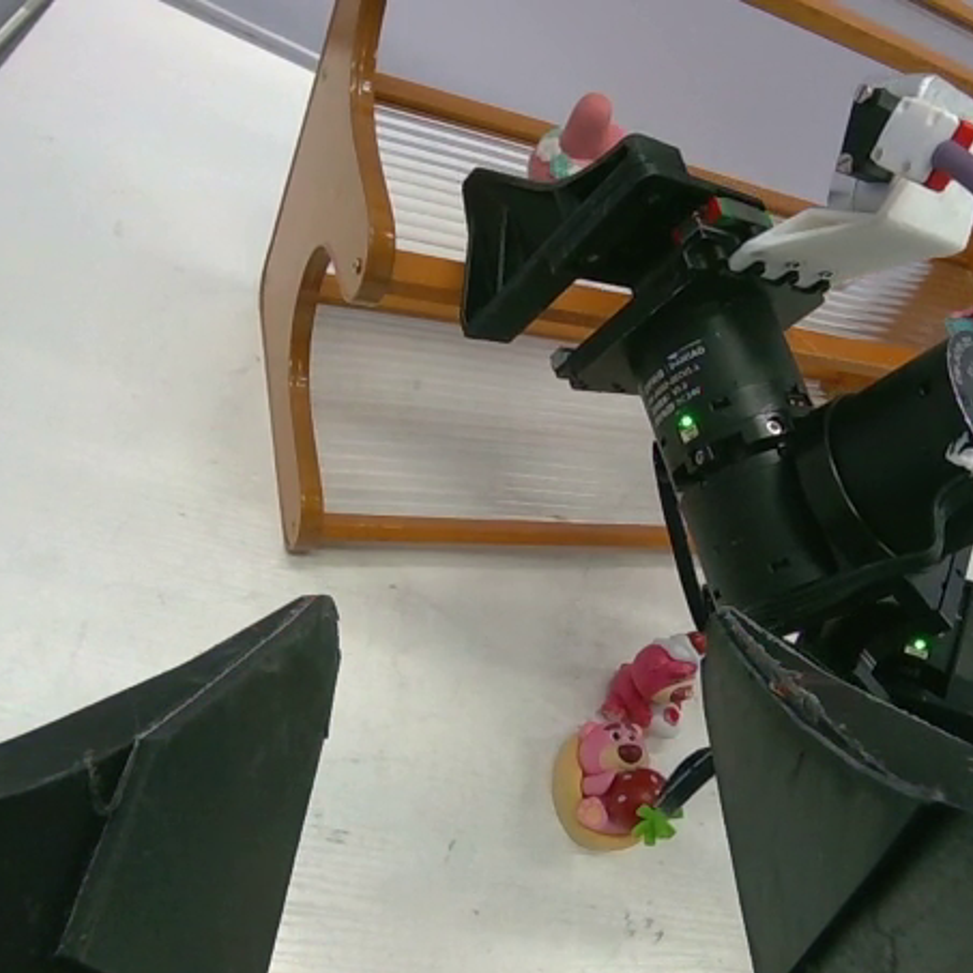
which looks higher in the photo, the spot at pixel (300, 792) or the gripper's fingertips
the gripper's fingertips
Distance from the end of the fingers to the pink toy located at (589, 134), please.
26.2cm
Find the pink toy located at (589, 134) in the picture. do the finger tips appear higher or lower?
lower
